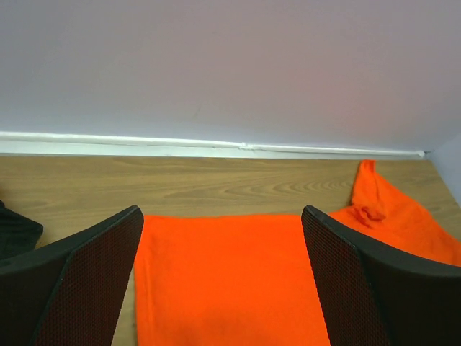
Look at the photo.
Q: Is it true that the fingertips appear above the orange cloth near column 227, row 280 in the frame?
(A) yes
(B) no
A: A
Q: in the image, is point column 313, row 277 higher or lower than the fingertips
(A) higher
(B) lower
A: B
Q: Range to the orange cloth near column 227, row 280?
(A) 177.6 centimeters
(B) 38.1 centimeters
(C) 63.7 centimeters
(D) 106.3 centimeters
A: B
